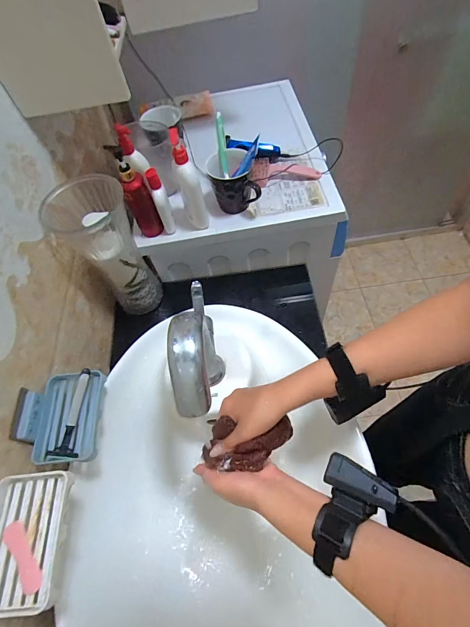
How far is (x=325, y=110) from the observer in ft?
4.087

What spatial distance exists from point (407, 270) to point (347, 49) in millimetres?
984

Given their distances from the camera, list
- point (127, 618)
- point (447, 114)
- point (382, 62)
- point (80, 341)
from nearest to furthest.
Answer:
1. point (127, 618)
2. point (80, 341)
3. point (382, 62)
4. point (447, 114)

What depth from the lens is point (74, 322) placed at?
0.596 meters

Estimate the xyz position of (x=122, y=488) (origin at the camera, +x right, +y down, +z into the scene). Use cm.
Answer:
(-18.0, 27.9, 51.2)

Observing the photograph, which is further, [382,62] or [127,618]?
[382,62]

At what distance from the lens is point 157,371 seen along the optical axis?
0.583 m

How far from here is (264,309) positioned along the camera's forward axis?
737 mm

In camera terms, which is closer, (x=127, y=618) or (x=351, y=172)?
(x=127, y=618)

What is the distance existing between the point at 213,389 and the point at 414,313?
30.3 cm

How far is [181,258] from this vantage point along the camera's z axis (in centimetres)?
74.0

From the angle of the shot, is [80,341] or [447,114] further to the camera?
[447,114]

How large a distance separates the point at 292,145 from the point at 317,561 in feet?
3.542

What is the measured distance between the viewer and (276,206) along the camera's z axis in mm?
719

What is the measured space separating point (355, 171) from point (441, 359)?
4.273 ft

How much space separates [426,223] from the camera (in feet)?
5.350

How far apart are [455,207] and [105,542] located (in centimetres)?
193.3

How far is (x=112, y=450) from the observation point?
525 millimetres

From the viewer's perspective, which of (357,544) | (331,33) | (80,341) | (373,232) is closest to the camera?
(357,544)

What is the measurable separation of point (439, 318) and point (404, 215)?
150.5cm

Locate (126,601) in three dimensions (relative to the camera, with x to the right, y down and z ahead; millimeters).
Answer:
(-145, 384, 430)

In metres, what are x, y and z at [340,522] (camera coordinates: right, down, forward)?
(0.100, 0.199, 0.306)

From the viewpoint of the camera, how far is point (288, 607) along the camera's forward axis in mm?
446
